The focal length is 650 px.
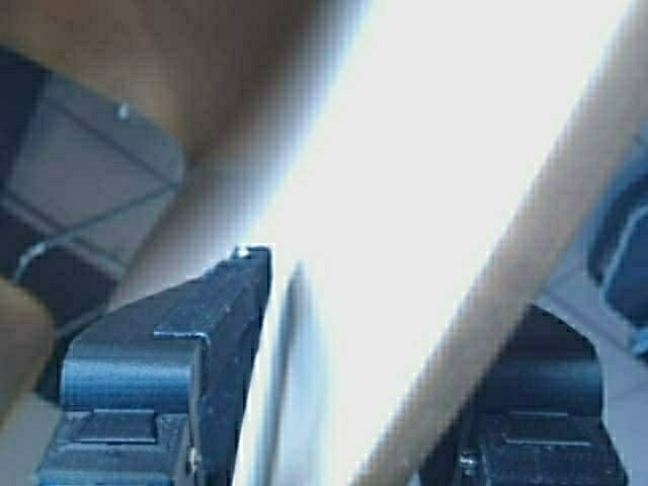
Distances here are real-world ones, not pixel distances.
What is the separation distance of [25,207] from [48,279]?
194mm

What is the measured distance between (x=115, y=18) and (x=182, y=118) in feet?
0.275

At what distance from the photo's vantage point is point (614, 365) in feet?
3.840

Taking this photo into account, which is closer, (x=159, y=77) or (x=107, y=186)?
(x=159, y=77)

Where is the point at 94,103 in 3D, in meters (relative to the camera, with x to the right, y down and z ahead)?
(-0.398, -0.189, 1.004)

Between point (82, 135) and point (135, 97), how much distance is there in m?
0.628

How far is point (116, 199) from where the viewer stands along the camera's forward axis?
1136 mm

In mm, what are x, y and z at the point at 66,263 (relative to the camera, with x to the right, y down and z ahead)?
(-561, 74, 1274)

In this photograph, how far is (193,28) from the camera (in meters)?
0.444

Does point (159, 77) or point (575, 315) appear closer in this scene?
point (159, 77)

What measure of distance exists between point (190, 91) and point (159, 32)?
0.047 metres

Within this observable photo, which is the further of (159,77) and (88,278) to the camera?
(88,278)

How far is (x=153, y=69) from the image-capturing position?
0.469 m

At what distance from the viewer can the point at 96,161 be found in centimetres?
108.4

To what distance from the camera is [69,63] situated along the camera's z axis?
483 millimetres

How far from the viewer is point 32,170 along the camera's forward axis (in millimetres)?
1128

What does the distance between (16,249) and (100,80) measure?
931 mm

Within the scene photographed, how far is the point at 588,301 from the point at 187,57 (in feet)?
2.671

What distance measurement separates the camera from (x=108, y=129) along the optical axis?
1034 millimetres

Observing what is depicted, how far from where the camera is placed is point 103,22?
451 mm

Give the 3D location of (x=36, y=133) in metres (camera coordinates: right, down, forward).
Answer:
(-0.519, -0.153, 1.070)
